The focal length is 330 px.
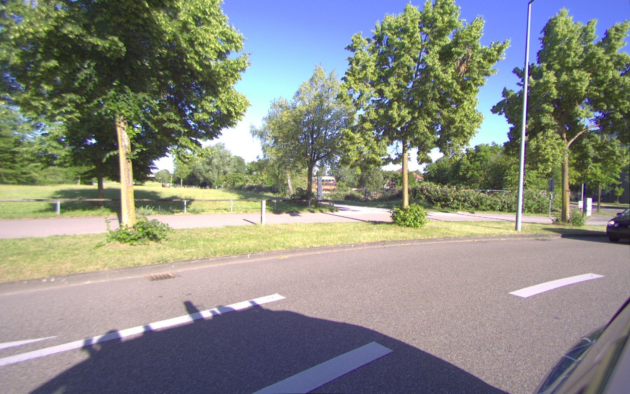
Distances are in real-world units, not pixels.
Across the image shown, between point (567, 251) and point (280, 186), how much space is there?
132 ft

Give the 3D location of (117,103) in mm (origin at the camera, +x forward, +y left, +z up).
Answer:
(7589, 4490, 2016)

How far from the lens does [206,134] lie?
34.4 ft

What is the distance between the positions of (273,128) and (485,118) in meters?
12.3

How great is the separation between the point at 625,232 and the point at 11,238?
736 inches

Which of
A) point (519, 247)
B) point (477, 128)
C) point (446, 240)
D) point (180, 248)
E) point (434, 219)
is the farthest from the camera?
point (434, 219)

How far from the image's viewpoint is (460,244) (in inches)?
385

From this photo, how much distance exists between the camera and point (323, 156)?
21733 mm

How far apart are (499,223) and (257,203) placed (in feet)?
43.4

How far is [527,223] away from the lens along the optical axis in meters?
16.6

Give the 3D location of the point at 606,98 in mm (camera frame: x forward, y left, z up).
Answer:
(15294, -13892, 4249)

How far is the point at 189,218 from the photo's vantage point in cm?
1324

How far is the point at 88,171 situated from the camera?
50.5ft

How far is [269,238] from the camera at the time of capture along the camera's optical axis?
30.5 feet

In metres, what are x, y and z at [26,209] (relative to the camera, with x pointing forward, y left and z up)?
(12.95, 11.29, -0.63)

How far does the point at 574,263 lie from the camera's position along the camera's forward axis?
24.3 feet

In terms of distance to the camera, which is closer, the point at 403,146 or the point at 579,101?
the point at 403,146

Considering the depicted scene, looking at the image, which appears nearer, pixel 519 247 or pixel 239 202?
pixel 519 247

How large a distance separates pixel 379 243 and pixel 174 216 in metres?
8.70

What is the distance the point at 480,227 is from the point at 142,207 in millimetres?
14772

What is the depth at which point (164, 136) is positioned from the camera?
9.81 m

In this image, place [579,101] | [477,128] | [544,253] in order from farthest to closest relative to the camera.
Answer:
[579,101] → [477,128] → [544,253]
